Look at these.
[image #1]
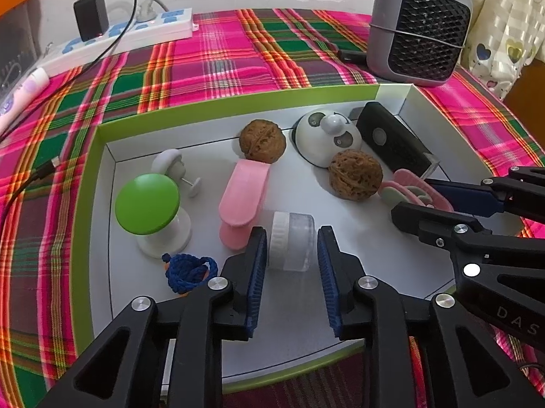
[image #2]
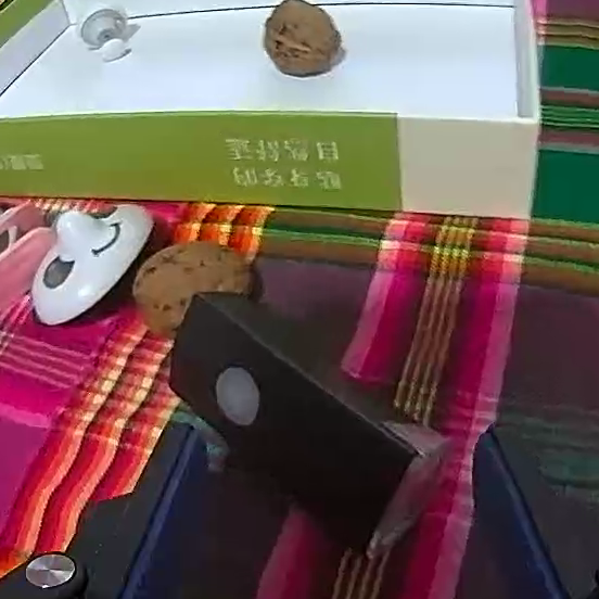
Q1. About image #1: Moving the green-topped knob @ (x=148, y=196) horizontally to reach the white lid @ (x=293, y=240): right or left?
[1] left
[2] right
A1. [2]

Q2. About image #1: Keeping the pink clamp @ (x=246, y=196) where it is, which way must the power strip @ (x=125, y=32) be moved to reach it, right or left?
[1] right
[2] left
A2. [1]

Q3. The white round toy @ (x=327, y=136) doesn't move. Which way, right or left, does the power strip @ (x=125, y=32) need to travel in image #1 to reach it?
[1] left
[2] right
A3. [2]

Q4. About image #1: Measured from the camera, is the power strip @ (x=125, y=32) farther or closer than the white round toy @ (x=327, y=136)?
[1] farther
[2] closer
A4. [1]

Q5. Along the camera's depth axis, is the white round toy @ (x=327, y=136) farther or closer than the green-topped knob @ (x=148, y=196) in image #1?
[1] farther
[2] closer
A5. [1]

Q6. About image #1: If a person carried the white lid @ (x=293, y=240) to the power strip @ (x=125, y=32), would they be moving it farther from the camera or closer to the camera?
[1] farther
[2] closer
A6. [1]

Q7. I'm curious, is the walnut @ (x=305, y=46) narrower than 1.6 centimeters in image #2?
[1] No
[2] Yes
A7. [1]

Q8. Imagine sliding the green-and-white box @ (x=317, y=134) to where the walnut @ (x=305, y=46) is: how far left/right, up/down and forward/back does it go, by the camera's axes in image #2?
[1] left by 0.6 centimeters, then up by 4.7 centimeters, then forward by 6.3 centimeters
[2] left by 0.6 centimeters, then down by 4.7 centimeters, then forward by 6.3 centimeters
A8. [1]

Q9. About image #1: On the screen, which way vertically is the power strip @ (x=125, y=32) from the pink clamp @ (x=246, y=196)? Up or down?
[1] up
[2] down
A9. [1]

